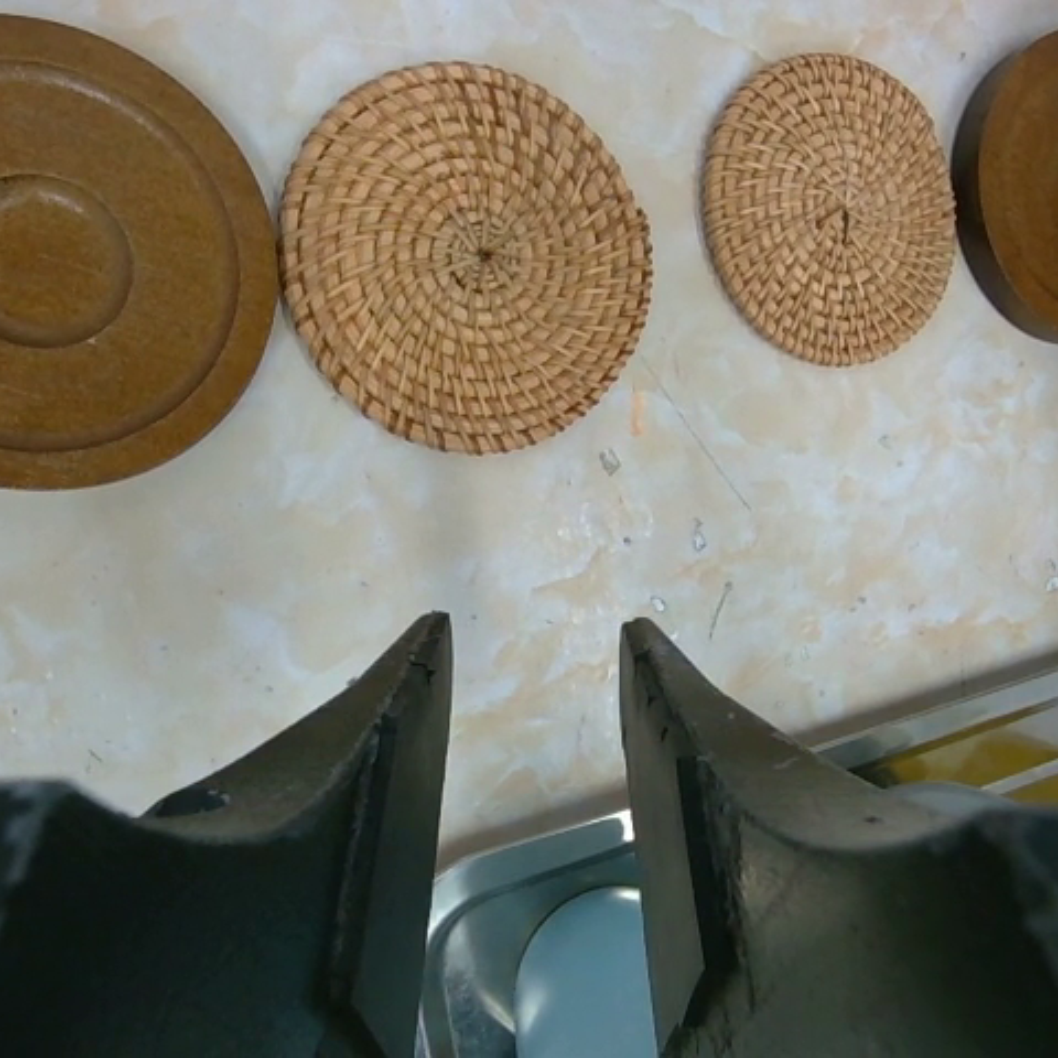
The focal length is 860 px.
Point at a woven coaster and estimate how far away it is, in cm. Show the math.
Location: (468, 254)
Endpoints: (314, 133), (612, 381)
Size in the image = √((612 − 314)² + (381 − 133)²) = 388 px
Physical size ≈ 10.5 cm
Distance = focal length × physical size / size in the image = 860 × 10.5 / 388 = 23.3 cm
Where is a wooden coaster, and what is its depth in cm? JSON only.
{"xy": [47, 270], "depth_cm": 20.5}
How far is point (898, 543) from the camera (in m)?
0.297
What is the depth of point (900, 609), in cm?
29.9
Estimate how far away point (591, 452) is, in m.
0.258
